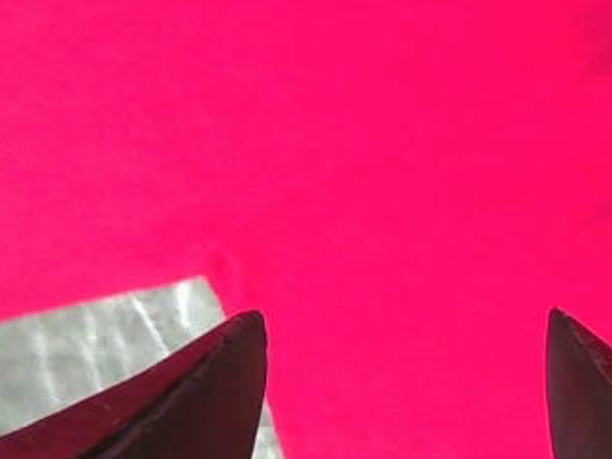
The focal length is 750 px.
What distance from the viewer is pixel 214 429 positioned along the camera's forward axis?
0.12 metres

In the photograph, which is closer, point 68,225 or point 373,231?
point 373,231

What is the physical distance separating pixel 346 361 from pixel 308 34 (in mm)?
122

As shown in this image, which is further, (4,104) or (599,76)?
(4,104)

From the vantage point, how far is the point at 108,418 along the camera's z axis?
0.317ft

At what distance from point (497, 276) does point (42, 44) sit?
0.18 m

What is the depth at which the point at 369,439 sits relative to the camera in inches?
11.59

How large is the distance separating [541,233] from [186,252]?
0.14 metres

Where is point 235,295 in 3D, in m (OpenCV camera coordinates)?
(-0.026, 0.026, 0.294)

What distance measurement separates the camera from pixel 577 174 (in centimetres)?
21.8

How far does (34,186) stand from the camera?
31.7cm

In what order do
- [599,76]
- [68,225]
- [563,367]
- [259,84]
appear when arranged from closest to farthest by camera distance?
[563,367]
[599,76]
[259,84]
[68,225]

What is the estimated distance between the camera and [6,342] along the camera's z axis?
36.8 centimetres

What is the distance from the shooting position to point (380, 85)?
9.29 inches

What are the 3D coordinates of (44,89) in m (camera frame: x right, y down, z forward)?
(-0.096, -0.052, 0.295)

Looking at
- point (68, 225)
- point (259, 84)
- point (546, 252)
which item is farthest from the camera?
point (68, 225)

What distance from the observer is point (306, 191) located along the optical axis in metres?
0.26

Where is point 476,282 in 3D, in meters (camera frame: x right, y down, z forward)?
(0.058, 0.018, 0.248)

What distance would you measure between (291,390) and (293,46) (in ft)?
0.45

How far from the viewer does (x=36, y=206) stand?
321mm

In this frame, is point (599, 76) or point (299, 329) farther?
point (299, 329)

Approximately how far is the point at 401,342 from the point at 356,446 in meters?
0.06

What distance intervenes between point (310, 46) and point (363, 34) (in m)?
0.02
